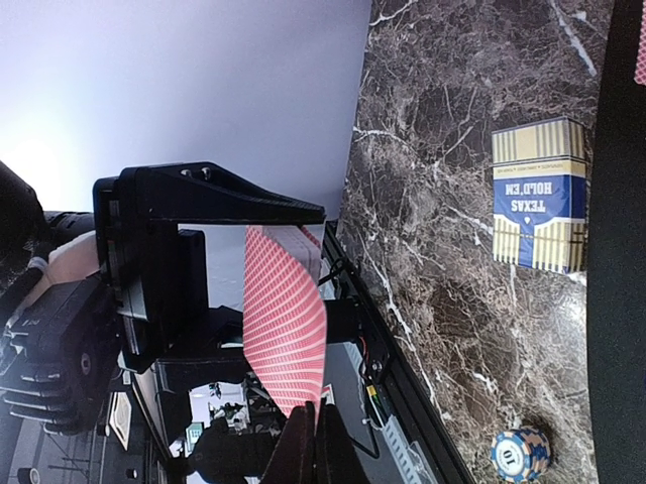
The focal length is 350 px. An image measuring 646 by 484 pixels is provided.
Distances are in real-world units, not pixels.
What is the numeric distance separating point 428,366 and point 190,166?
0.295 meters

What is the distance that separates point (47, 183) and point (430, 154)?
0.591 meters

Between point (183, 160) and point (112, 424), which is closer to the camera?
point (183, 160)

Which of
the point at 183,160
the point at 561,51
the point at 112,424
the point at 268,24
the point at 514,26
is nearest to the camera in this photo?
the point at 561,51

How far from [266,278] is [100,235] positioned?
0.277 feet

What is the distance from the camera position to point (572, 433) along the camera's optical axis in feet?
0.505

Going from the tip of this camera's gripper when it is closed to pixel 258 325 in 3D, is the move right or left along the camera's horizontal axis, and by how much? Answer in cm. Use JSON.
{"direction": "left", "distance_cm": 2.1}

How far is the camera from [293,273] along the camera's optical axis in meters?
0.103

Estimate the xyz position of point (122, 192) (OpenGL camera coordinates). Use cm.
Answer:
(-8.0, 2.1, -13.0)

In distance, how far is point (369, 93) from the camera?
441mm

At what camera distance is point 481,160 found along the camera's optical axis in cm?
25.0

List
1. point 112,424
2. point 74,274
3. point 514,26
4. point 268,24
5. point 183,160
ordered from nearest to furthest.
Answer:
point 74,274, point 514,26, point 268,24, point 183,160, point 112,424

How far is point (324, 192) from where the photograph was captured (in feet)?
1.981

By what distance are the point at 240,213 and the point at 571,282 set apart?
0.639 feet

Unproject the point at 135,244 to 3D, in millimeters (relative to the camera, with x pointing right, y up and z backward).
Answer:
(-76, -1, -134)

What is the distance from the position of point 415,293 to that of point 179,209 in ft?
0.930

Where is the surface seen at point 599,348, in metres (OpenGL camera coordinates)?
(0.164, -0.061, -0.145)

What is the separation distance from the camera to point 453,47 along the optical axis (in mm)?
265

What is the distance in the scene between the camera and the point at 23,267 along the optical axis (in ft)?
0.483

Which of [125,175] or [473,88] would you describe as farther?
[473,88]

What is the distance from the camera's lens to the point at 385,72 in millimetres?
396

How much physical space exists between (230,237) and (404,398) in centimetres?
38.6

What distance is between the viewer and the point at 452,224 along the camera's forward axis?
293 millimetres

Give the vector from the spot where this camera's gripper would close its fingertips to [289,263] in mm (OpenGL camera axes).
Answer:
(-8, 46, -10)

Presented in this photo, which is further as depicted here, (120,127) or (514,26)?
(120,127)

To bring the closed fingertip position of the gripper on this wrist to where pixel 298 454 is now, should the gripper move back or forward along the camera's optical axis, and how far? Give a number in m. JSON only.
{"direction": "back", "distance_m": 0.028}

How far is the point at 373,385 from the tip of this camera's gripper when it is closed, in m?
0.392
